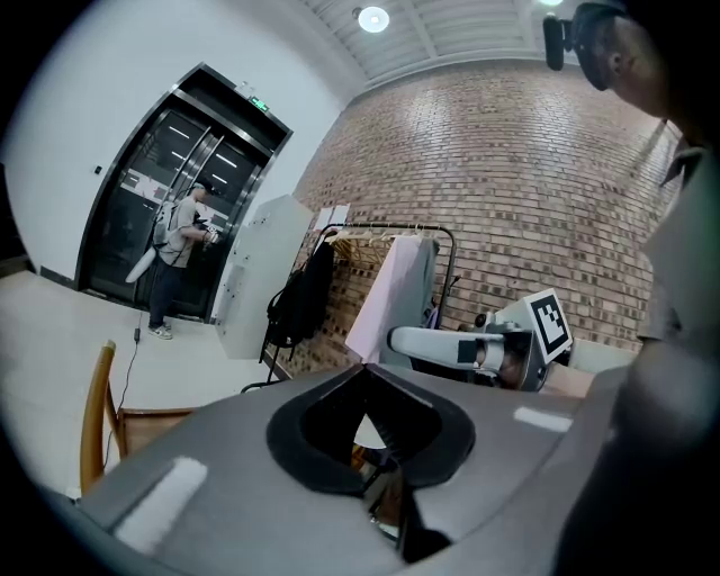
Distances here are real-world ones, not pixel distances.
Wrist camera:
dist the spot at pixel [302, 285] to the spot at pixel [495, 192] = 143.4 centimeters.
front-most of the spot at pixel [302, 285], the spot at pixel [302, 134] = The spot at pixel [302, 285].
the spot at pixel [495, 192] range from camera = 89.1 centimeters.
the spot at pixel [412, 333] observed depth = 15.2 centimeters.
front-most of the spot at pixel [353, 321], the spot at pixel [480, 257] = The spot at pixel [480, 257].
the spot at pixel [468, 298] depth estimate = 87.4 centimeters.
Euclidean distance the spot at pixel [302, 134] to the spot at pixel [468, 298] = 357.3 centimeters.
